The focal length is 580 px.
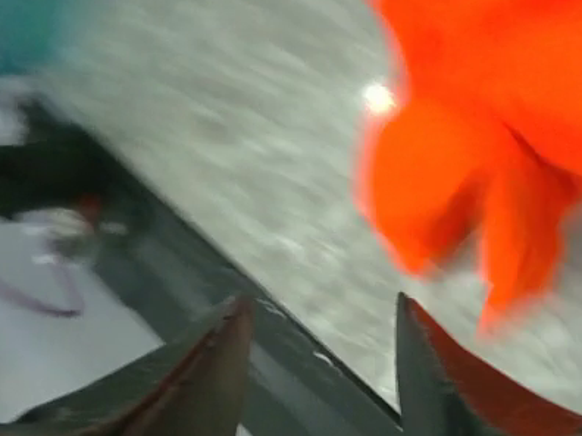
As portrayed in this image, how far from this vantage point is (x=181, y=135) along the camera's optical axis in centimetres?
50.1

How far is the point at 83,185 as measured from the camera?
0.556 m

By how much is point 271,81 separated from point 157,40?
5.06 inches

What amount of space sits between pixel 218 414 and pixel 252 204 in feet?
1.152

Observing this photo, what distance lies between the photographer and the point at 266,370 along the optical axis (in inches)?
18.66

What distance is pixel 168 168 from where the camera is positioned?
1.700 ft

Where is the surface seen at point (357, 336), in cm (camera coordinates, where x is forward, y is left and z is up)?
(41.8, -4.9, -8.7)

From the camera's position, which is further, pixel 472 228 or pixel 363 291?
pixel 363 291

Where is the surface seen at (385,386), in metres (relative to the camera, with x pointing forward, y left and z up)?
(0.409, -0.069, -0.122)

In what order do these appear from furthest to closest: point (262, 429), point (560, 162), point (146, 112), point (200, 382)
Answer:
point (146, 112), point (262, 429), point (560, 162), point (200, 382)

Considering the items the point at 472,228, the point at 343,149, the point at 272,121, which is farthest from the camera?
the point at 272,121

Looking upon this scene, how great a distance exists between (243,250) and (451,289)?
18.1cm

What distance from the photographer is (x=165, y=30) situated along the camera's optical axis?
1.618 ft

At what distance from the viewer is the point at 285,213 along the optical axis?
442mm

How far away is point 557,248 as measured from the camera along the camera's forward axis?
31.0 cm

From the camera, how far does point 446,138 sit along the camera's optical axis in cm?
31.0

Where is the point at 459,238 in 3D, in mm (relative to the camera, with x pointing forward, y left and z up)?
(346, -103, -13)

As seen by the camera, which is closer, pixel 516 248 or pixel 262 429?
pixel 516 248

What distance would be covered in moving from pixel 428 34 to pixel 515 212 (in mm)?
110

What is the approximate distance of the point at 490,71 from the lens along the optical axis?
300 mm

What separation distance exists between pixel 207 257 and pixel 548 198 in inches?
11.53

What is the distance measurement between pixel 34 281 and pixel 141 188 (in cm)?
23.4

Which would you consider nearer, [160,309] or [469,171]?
[469,171]
